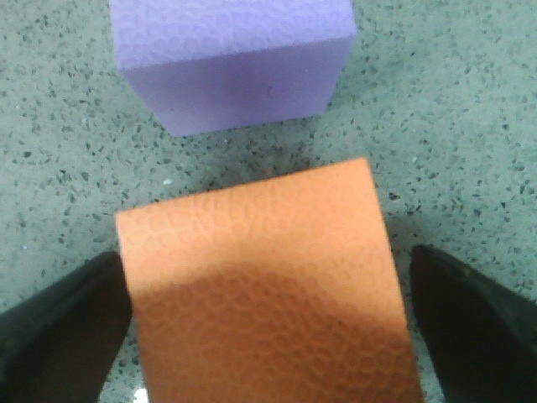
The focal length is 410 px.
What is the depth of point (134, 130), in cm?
16.0
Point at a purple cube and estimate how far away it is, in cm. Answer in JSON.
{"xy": [215, 65], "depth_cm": 10.5}
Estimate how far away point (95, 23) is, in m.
0.167
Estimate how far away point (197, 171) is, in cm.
15.7
